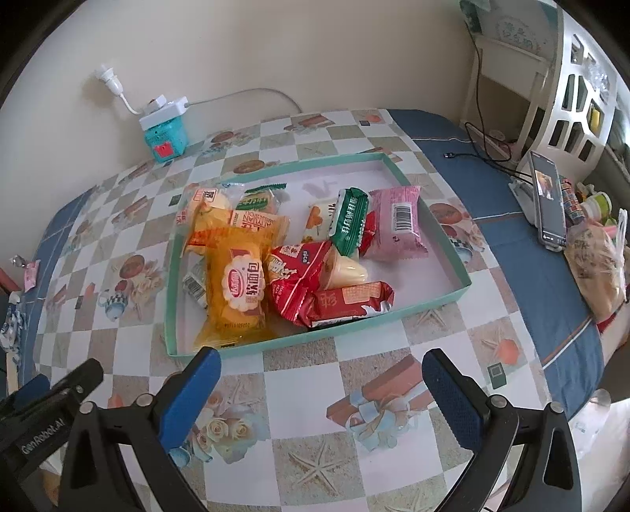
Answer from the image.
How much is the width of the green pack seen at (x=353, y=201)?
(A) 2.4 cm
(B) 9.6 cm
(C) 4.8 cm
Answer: (A) 2.4 cm
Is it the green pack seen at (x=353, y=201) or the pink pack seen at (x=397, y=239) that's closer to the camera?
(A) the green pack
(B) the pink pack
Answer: (A) the green pack
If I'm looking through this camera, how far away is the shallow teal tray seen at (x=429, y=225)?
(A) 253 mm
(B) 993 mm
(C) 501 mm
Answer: (A) 253 mm
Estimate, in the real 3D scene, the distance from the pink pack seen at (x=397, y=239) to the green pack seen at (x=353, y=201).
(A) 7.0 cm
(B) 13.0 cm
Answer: (A) 7.0 cm
